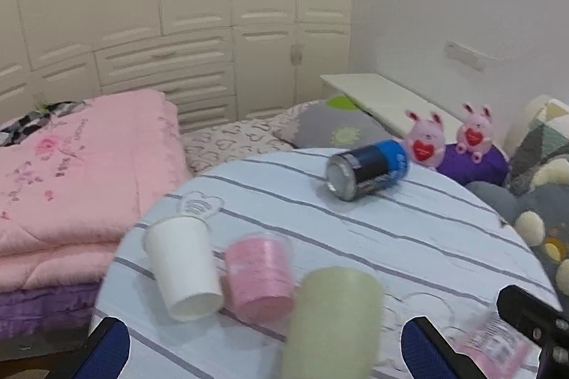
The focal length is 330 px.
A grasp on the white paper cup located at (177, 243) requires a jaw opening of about 2 in.
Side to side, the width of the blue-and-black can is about 2 in.
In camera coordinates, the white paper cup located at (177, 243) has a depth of 12 in.
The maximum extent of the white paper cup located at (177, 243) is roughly 4 in.
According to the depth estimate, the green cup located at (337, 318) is 9 in from the camera.
